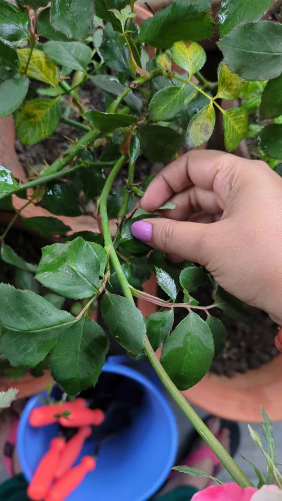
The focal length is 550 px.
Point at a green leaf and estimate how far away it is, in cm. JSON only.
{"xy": [79, 356], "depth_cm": 37.9}
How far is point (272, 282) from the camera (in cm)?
42.3
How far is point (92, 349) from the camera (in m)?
0.38
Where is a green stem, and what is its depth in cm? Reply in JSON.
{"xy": [153, 357], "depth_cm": 38.0}
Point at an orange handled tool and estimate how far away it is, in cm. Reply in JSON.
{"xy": [45, 470], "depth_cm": 68.2}
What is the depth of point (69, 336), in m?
0.38
